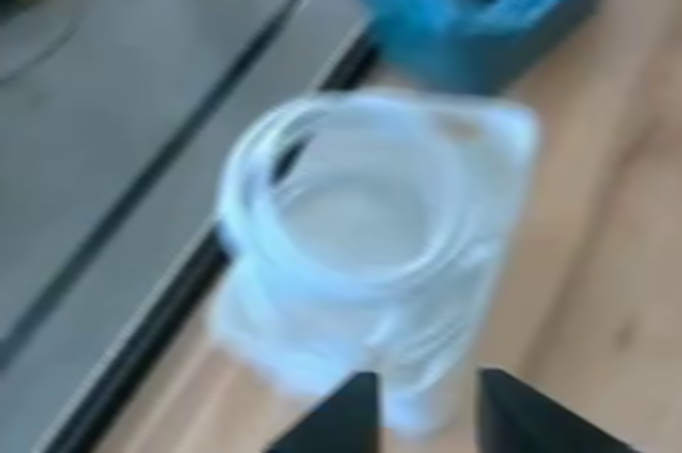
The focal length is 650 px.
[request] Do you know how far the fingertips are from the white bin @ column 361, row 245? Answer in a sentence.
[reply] The separation between the fingertips and the white bin @ column 361, row 245 measures 29.2 centimeters.
